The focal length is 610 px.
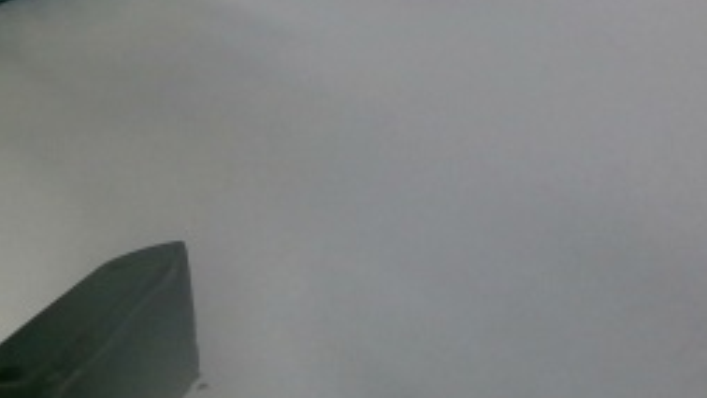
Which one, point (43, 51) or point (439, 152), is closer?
point (439, 152)

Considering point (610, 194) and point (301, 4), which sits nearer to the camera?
point (610, 194)

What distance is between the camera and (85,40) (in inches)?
11.87

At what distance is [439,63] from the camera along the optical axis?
24.5 centimetres

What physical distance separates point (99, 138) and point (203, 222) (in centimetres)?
7.1

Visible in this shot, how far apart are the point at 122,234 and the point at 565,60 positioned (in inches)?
6.80

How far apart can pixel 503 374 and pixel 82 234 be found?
0.142m

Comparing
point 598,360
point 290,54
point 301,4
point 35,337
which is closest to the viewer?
point 35,337

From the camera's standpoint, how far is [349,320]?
6.50 inches

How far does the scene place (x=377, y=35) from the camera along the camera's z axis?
0.875 feet

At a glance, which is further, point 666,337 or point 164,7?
point 164,7

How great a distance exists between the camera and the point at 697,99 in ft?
0.674

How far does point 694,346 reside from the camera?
14.2cm

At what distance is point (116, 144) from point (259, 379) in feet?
0.405

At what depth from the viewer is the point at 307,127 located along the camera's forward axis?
8.98 inches

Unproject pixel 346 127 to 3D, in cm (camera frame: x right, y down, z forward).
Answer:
(-0.2, -2.6, 22.5)

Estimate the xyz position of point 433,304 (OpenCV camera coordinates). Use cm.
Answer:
(2.2, 2.9, 16.4)

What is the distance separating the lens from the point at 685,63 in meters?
0.220

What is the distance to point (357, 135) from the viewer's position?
0.723 ft

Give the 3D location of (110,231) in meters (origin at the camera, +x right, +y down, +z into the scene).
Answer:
(-0.078, 0.011, 0.205)

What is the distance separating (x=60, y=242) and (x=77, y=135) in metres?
0.057

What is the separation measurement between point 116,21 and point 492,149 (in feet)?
0.675

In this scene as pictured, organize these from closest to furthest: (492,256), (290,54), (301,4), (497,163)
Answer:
1. (492,256)
2. (497,163)
3. (290,54)
4. (301,4)
